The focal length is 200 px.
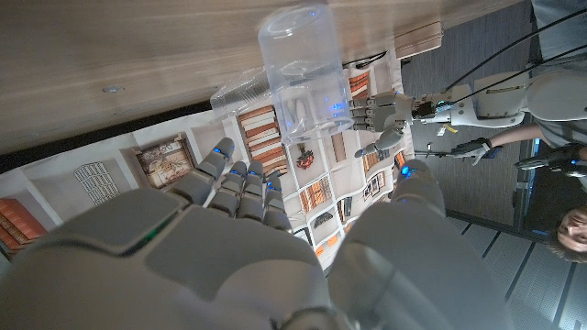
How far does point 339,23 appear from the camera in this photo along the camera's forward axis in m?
0.240

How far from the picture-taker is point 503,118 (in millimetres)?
381

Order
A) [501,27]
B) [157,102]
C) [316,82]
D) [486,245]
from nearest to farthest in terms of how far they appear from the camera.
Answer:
1. [316,82]
2. [157,102]
3. [501,27]
4. [486,245]

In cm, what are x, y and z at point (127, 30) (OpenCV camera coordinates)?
(-9.5, -7.5, 11.9)

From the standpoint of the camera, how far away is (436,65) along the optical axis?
5.801ft

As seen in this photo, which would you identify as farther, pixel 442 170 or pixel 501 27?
pixel 442 170

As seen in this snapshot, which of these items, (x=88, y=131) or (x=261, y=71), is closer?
(x=261, y=71)

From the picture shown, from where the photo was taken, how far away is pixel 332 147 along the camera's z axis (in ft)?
3.130

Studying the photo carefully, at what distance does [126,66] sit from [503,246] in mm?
2504

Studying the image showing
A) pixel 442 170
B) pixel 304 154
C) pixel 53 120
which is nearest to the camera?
pixel 53 120

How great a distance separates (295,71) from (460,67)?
2.135m

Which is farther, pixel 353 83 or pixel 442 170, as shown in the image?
pixel 442 170

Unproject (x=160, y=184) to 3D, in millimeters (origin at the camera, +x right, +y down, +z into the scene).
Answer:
(-399, 42, 626)

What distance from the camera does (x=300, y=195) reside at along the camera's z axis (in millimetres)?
894

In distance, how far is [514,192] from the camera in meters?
1.640

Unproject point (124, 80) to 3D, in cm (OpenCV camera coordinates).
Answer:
(-16.8, -8.4, 20.7)

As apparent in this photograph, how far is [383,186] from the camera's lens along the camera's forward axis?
1.206m

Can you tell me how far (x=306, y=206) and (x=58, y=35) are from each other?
868 millimetres

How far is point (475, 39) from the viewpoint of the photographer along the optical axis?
4.995ft

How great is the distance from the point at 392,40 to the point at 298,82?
0.566 m

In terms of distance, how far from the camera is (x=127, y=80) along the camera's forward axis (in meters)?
0.210

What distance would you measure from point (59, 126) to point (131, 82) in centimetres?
25.8

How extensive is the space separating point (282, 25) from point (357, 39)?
297 millimetres
